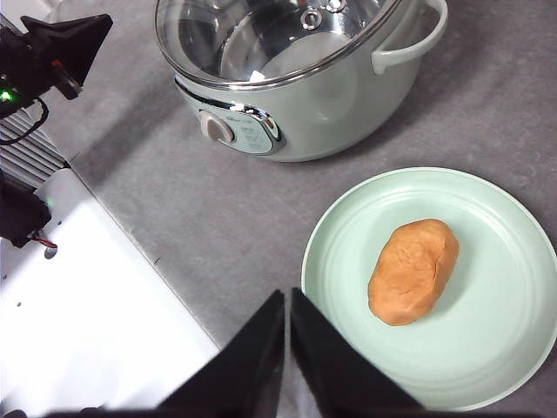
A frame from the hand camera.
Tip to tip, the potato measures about 9.0 centimetres.
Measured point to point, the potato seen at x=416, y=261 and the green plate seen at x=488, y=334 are 8.2 centimetres apart.
